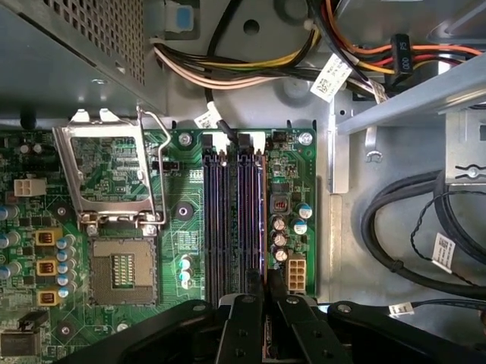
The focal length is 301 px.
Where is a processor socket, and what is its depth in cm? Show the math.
Position in the image: (122, 268)
Edge pixels: (91, 271), (156, 271)
Size in the image = 156 − 91 = 65 px
Physical size ≈ 3.9 cm
Depth = focal length × physical size / size in the image = 301 × 3.9 / 65 = 18.1 cm
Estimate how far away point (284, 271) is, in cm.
17.6
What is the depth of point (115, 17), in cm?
11.4
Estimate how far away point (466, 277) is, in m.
0.192
